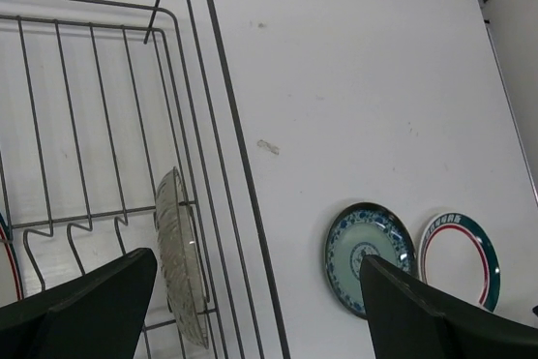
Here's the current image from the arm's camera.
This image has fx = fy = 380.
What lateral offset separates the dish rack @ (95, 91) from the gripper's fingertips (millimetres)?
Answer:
Left 174 mm
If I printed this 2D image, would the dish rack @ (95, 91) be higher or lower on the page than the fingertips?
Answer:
Higher
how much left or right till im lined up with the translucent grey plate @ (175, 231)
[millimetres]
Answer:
Left 60 mm
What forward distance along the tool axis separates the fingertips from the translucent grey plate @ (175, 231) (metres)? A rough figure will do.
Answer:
~0.07 m
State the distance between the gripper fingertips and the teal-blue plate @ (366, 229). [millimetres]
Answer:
~377 mm
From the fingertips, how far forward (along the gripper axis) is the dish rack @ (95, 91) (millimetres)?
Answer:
~257 mm
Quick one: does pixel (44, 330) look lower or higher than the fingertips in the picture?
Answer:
Lower
